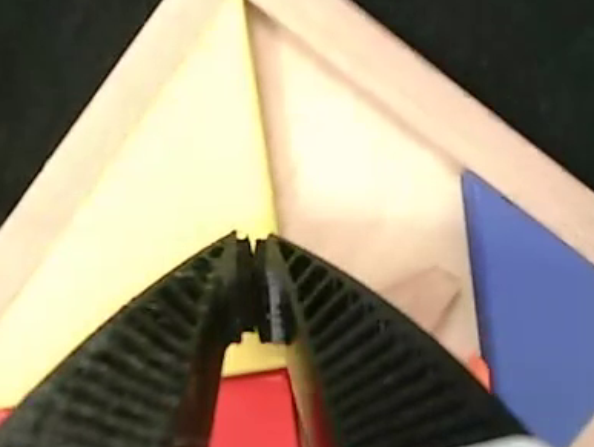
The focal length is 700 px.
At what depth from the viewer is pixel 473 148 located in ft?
0.443

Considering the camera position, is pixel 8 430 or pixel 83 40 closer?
pixel 8 430

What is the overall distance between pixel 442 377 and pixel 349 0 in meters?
0.074

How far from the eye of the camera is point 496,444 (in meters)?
0.084

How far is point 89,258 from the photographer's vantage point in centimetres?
13.8

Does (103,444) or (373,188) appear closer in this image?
(103,444)

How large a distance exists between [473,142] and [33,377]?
0.322 feet

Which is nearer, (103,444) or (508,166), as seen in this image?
(103,444)

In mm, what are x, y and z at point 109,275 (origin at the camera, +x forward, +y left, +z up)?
(139, 37, -10)

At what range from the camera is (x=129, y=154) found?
5.31 inches

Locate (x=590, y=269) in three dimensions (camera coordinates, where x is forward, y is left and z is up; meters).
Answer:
(0.139, -0.058, -0.009)

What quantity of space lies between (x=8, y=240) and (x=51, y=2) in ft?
0.154

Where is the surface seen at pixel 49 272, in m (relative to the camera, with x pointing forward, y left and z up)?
(0.139, 0.048, -0.009)

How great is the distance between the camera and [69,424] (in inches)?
3.49

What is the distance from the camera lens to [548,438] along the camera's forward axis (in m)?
0.145

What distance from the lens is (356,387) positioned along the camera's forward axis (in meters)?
0.095

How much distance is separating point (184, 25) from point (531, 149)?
0.234 ft

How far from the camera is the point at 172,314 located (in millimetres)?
108

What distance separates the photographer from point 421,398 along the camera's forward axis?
0.304 feet

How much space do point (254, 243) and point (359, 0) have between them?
0.170 feet

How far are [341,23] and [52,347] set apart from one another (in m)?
0.085
